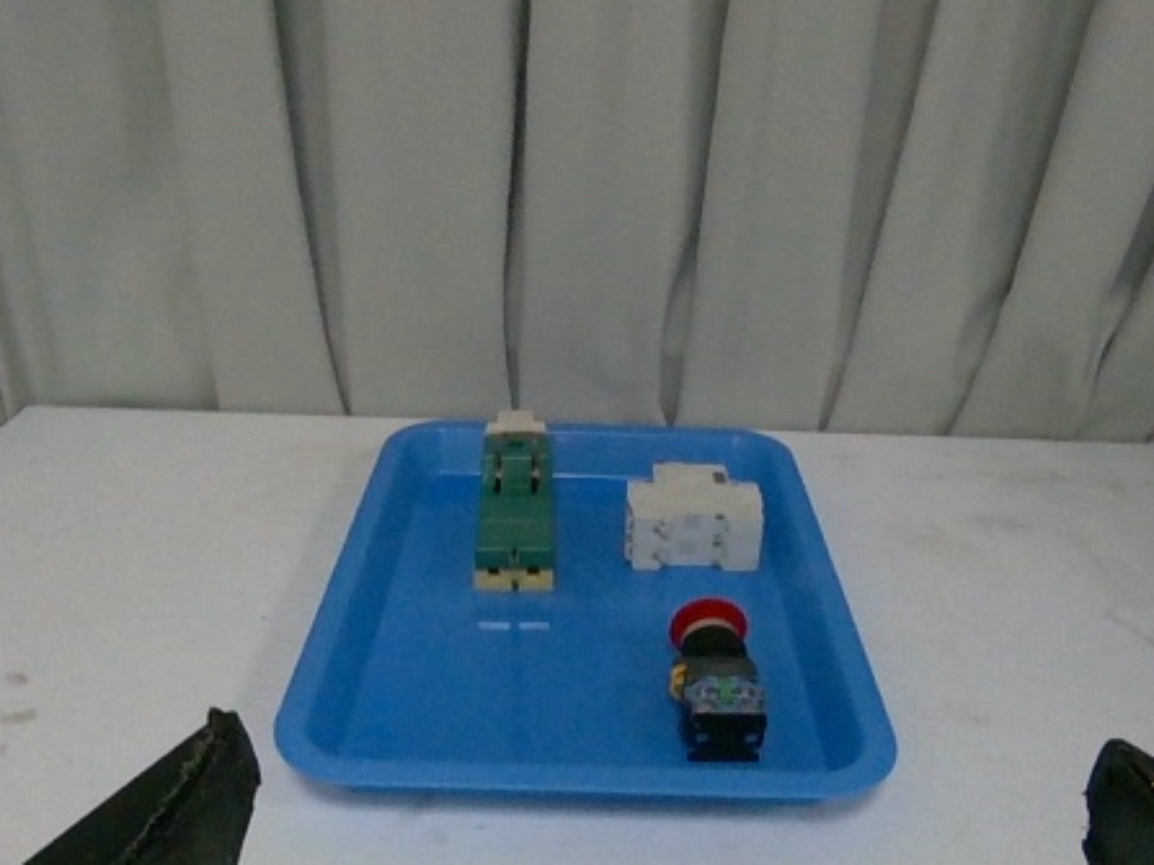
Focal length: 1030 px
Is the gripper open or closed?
The gripper is open, with its two fingers far apart.
If I'm looking through this camera, how far away is the white block near (x=693, y=522)? Reply in plain English.
From the viewpoint of this photo, the white block near (x=693, y=522) is 58.3 centimeters away.
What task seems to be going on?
Picking or sorting electrical parts
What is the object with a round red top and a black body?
It looks like an emergency stop push button.
the white block near (x=693, y=522) how wide
Reply in plain English.
The estimated width of the white block near (x=693, y=522) is 7.6 centimeters.
